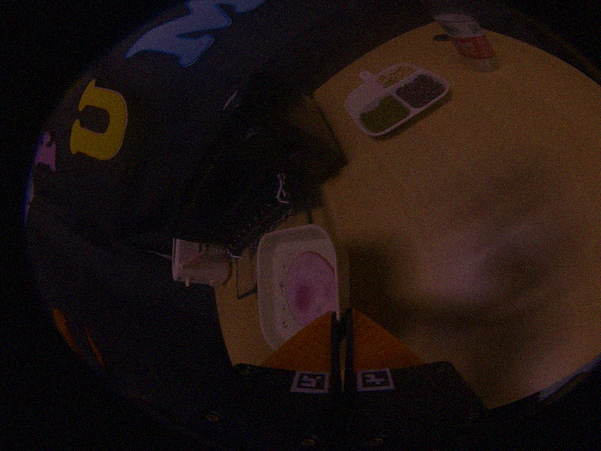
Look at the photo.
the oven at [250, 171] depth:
11.8 inches.
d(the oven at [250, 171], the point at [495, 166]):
12.4 inches.
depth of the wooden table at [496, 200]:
5.4 inches.
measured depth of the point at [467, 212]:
6.3 inches.
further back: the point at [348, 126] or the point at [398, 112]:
The point at [348, 126].
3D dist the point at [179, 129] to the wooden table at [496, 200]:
27.3 inches.
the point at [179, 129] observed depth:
18.5 inches.
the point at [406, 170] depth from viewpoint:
9.0 inches.
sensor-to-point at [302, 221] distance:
14.2 inches.
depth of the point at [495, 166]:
5.4 inches.
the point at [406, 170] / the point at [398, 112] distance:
4.2 inches.
